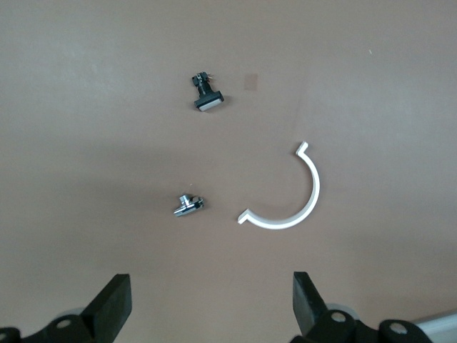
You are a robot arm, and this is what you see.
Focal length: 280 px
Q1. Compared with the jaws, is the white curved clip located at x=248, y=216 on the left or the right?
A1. Pretty sure it's right.

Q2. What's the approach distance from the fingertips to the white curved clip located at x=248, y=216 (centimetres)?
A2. Still 36.6 centimetres.

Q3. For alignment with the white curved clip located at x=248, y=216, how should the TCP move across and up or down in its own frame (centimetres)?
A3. Move 4.3 centimetres to the right and 5.0 centimetres down.

